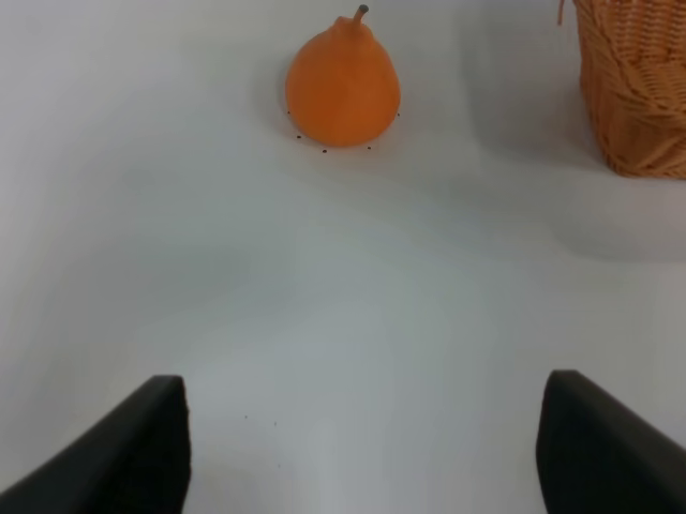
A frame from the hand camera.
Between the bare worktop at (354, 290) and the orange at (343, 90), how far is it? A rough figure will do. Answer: That's roughly 14 cm.
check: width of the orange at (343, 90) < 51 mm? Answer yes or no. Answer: No.
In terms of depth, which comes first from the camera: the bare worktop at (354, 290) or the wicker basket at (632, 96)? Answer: I'd say the wicker basket.
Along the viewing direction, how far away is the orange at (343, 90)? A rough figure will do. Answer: The depth is 44 cm.
